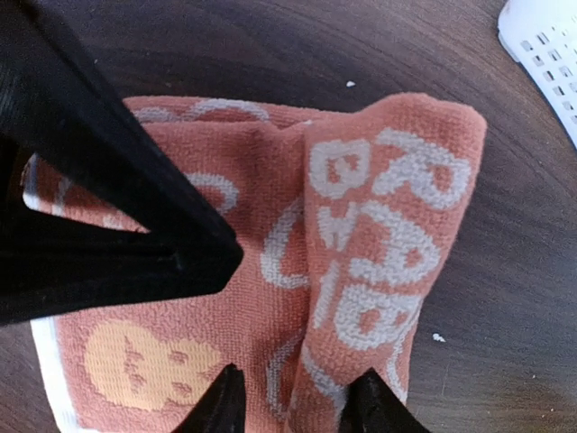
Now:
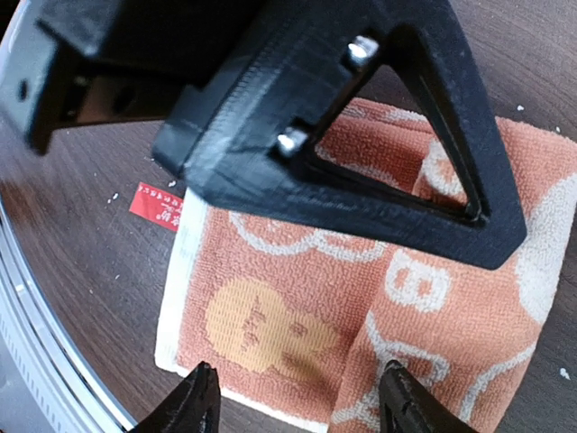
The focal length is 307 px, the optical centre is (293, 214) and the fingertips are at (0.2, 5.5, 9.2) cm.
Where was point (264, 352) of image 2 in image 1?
[155, 388]
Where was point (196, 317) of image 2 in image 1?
[78, 375]
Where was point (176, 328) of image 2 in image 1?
[65, 393]
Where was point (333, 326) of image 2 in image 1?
[209, 344]
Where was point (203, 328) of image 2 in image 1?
[89, 383]
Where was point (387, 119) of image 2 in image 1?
[193, 114]
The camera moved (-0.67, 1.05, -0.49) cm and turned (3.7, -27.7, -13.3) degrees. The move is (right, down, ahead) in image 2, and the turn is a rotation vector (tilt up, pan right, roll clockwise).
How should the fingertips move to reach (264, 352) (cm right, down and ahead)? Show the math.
Same point in image 1: (155, 388)
Lens distortion: too large to triangulate
Depth ~ 11.9 cm
Right of the camera ~ -1.2 cm
Down from the camera ~ 5.7 cm
Offset = (right, down, depth) - fingertips = (-1.2, 5.7, 11.9) - (0.2, 5.5, 9.2) = (-1.4, 0.2, 2.7) cm
Between the fingers? no
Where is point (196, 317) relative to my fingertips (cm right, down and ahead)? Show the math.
Same point in image 1: (78, 375)
Lens distortion: too large to triangulate
Depth ~ 12.8 cm
Right of the camera ~ -4.4 cm
Down from the camera ~ 4.6 cm
Offset = (right, down, depth) - fingertips = (-4.4, 4.6, 12.8) - (0.2, 5.5, 9.2) = (-4.6, -0.9, 3.6) cm
Between the fingers? no
